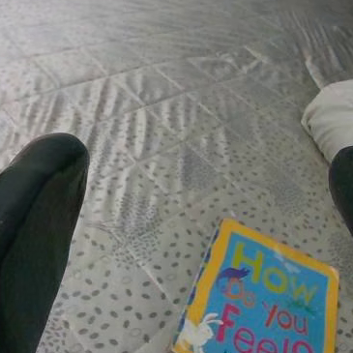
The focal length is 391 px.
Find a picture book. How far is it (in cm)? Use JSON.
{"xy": [256, 310], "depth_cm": 45.8}
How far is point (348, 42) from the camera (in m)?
1.140
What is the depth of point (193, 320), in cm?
43.0
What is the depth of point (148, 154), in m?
0.601
